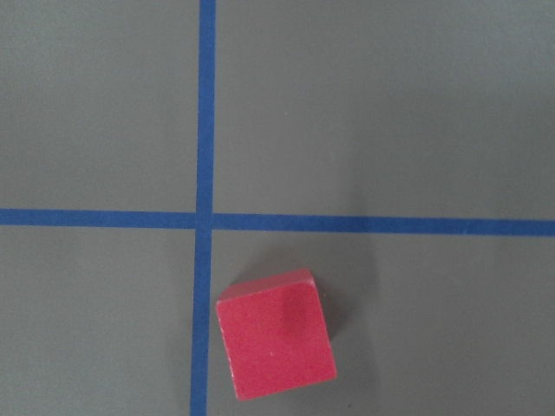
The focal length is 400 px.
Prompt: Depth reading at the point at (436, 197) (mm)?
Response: Around 243 millimeters.

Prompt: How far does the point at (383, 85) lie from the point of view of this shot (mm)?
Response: Maybe 243 millimeters.

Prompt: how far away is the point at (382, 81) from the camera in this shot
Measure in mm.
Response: Around 243 millimeters.

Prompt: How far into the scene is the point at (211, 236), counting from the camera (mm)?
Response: The depth is 243 millimeters.

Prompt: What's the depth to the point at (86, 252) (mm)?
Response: Estimated at 243 millimeters.

